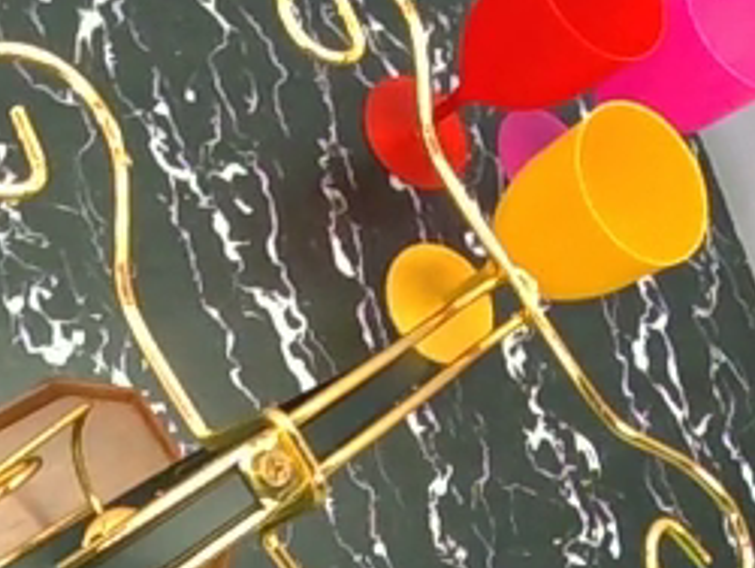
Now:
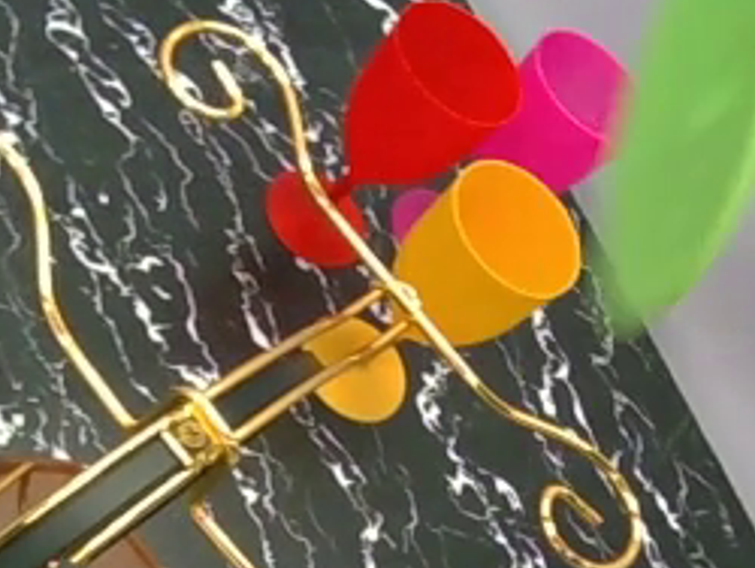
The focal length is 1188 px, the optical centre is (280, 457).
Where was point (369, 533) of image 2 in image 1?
[437, 485]
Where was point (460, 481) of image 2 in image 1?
[538, 436]
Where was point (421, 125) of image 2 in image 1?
[549, 51]
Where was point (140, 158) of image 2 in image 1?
[233, 52]
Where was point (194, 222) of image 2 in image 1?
[285, 127]
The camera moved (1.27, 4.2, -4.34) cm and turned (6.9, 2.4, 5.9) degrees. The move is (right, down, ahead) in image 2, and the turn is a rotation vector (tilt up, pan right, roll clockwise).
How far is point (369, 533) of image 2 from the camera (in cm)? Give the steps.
Same point in image 1: (437, 485)
Lens distortion: small
With the camera's turn undone = (437, 485) rotated by (-6.9, -2.4, -5.9) degrees = (397, 615)
Disparity in y = 615 − 533 = 82 px
Pixels from centre = 615 − 457 = 158 px
Depth = (focal length × move down − pixels from centre × move ahead) / disparity = (1188 × 4.2 − 158 × (-4.34)) / 82 = (4989.6 − (-685.72)) / 82 = 5675.32 / 82 = 69.2 cm
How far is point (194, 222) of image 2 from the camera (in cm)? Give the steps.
Same point in image 1: (285, 127)
Lens distortion: small
With the camera's turn undone = (285, 127) rotated by (-6.9, -2.4, -5.9) degrees = (210, 280)
Disparity in y = 280 − 222 = 58 px
Pixels from centre = 280 − 457 = -177 px
Depth = (focal length × move down − pixels from centre × move ahead) / disparity = (1188 × 4.2 − (-177) × (-4.34)) / 58 = (4989.6 − 768.18) / 58 = 4221.42 / 58 = 72.8 cm
